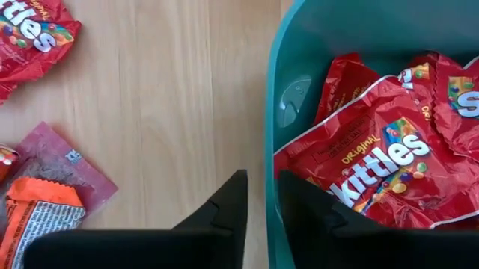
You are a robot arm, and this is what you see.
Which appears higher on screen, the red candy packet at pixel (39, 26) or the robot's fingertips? The red candy packet at pixel (39, 26).
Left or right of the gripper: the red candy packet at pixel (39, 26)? left
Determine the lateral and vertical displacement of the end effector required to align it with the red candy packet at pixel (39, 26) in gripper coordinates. Left: 0.125 meters, then up: 0.066 meters.
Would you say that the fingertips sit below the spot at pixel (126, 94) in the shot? Yes.
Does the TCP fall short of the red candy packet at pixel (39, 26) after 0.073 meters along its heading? No.
